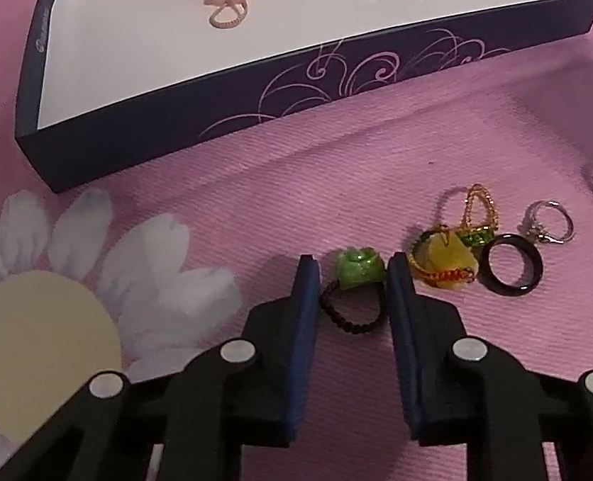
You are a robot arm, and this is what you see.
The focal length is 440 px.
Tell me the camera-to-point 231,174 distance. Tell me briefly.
It's about 15.6 cm away.

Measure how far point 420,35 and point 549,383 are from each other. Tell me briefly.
That's roughly 13.8 cm.

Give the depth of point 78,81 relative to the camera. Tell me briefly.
That's 18.3 cm.

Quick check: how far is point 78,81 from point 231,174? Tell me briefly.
Straight line: 10.1 cm.

